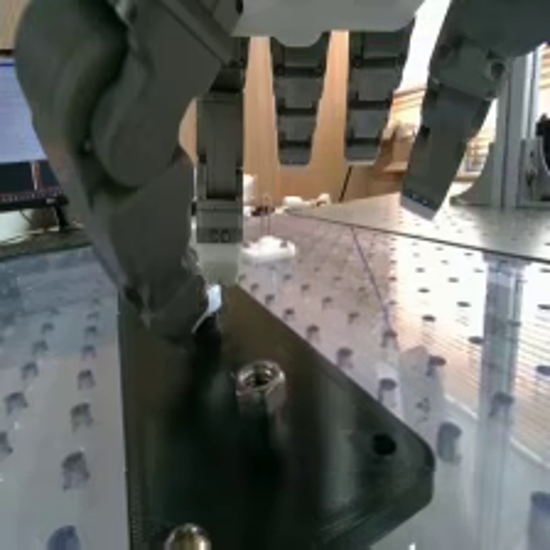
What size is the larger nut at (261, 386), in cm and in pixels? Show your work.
Real size ≈ 1.2 cm
Endpoints: (261, 362), (261, 413)
Size in the image = 413 − 362 = 51 px
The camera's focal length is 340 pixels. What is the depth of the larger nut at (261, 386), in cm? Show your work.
Depth = focal length × real size ÷ size in the image = 340 × 1.2 ÷ 51 = 8.0 cm
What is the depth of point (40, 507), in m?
0.09
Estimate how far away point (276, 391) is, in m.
0.08
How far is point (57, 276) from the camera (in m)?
0.31
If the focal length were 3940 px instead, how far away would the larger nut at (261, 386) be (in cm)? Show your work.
Depth = focal length × real size ÷ size in the image = 3940 × 1.2 ÷ 51 = 92.7 cm
